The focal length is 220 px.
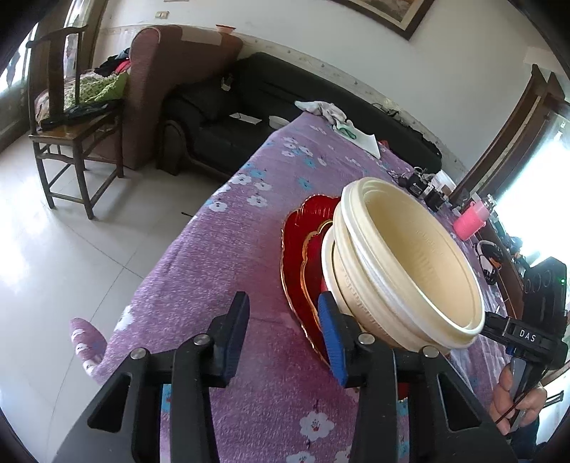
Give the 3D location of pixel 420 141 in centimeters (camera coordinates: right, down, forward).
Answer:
(110.8, -80.4, 140.1)

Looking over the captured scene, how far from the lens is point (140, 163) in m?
1.145

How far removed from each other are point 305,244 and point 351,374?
11.2cm

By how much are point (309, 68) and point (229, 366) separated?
75.78 inches

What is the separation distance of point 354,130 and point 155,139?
120.0cm

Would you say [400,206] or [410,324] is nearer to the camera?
[410,324]

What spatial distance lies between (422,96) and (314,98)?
3.169 feet

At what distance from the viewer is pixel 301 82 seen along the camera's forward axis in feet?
4.226

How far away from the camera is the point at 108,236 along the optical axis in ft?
2.768

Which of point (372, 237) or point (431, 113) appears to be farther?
point (431, 113)

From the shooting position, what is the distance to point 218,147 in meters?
1.079

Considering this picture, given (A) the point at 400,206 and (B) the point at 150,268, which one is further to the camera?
(B) the point at 150,268

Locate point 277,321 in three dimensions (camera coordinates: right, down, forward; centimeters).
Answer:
(-0.5, 5.7, 14.8)

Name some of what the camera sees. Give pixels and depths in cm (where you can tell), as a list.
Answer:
- black sofa (249, 95): 129.7 cm
- wooden chair (72, 132)
- brown armchair (171, 82): 87.6 cm
- purple floral tablecloth (249, 228): 19.6 cm
- pink bottle (470, 221): 52.4 cm

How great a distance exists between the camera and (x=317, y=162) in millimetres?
360

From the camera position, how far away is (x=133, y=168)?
3.666 ft

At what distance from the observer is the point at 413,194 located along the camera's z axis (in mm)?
545

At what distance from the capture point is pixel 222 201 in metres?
0.210
